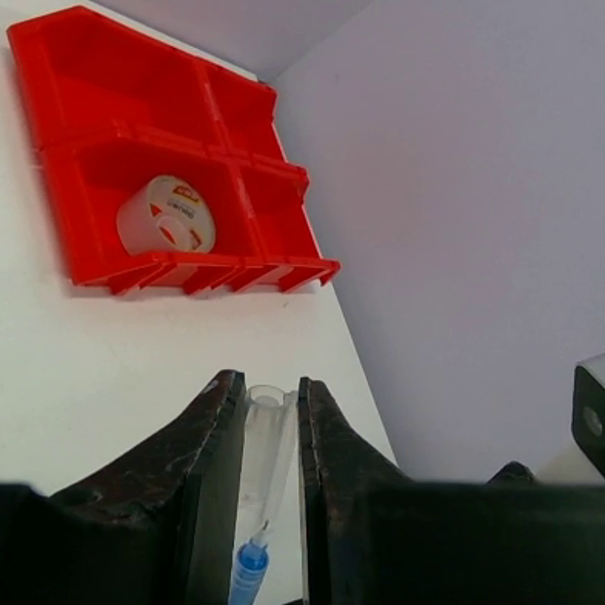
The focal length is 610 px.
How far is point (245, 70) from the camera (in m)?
0.874
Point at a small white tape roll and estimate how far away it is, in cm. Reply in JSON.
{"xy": [165, 217], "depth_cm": 58.6}
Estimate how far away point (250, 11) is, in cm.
76.4
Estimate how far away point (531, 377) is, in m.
0.726
